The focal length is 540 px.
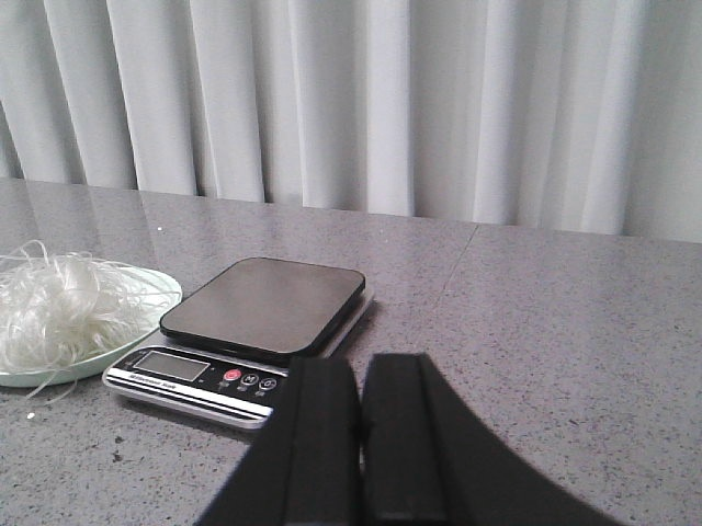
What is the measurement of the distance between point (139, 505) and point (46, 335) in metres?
0.15

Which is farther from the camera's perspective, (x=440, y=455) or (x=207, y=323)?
(x=207, y=323)

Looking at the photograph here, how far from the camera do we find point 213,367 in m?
0.39

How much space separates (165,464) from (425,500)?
312 millimetres

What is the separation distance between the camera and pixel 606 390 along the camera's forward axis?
38.9 centimetres

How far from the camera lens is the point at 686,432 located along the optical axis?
1.144 ft

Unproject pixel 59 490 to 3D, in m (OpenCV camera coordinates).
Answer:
(-0.171, 0.142, 0.323)

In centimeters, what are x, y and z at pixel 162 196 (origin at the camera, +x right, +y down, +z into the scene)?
(-29.2, -8.5, 85.6)

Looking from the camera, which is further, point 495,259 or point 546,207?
point 546,207

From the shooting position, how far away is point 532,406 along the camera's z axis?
377 millimetres

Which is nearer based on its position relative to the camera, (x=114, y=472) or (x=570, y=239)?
(x=114, y=472)

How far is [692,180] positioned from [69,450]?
668mm

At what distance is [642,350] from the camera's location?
0.43 meters

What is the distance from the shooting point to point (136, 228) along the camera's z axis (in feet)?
2.39

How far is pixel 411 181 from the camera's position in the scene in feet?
2.41

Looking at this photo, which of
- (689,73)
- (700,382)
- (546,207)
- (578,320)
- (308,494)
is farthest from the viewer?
(546,207)

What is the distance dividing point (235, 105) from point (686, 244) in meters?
0.61

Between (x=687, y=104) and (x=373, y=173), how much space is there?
37.6cm

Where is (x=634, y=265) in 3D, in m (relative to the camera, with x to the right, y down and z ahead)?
(0.302, 0.016, 0.573)

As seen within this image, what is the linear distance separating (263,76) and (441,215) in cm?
32.4

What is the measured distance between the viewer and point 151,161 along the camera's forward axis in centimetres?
89.6

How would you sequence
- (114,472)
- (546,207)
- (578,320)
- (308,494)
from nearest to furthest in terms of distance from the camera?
1. (308,494)
2. (114,472)
3. (578,320)
4. (546,207)

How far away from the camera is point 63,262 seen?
1.463 ft
